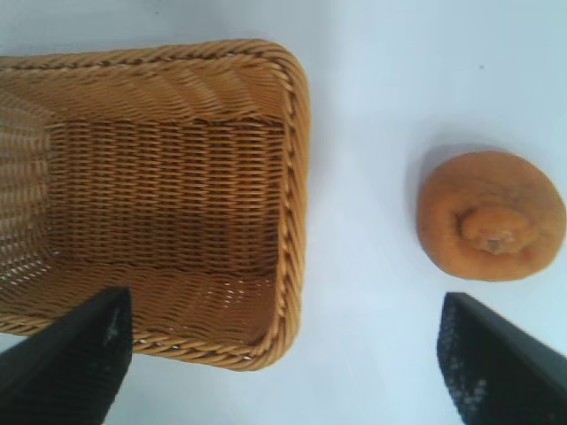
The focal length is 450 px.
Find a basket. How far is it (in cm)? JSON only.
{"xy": [154, 163], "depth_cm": 35.3}
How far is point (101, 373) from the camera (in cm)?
10.2
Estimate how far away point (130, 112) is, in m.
0.339
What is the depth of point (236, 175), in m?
0.335
